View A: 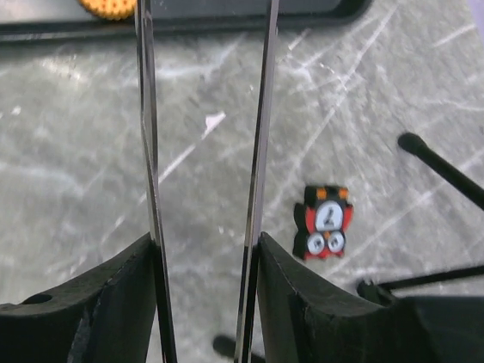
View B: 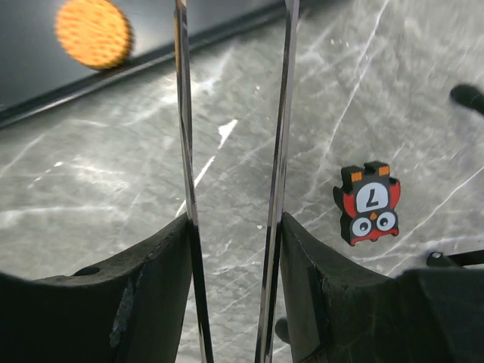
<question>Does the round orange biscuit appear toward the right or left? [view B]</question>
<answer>left</answer>
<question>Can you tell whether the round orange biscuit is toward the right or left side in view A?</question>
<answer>left</answer>
